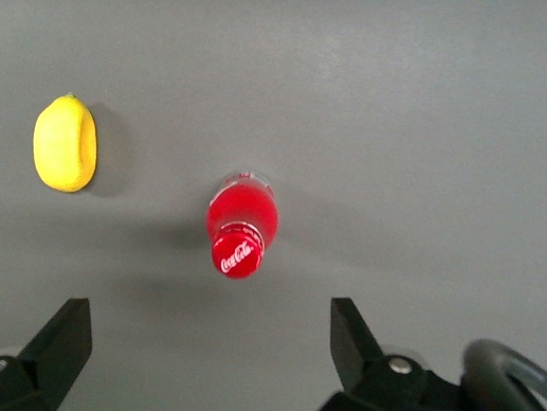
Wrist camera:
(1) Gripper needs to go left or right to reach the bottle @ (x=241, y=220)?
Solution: right
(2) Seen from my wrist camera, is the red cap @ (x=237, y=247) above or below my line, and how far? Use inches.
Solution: up by 0.2 inches
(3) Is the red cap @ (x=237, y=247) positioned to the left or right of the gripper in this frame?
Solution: right
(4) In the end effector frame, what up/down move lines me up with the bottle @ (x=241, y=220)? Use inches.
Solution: up by 0.5 inches
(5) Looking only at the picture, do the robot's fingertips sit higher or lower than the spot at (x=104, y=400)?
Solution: higher
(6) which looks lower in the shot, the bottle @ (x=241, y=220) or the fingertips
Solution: the fingertips
